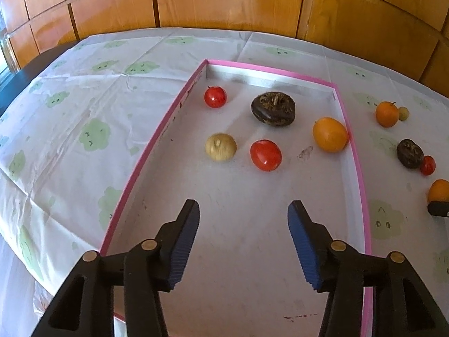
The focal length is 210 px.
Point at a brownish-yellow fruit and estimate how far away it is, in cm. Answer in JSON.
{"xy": [220, 145], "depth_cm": 18.2}
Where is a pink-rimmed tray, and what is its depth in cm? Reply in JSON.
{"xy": [243, 295], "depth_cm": 12.5}
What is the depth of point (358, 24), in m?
0.373
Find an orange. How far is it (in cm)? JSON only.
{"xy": [330, 135], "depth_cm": 19.7}
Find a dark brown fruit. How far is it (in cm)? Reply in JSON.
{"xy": [273, 109], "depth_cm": 21.8}
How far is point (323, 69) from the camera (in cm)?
34.7
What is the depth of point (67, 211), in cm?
14.9
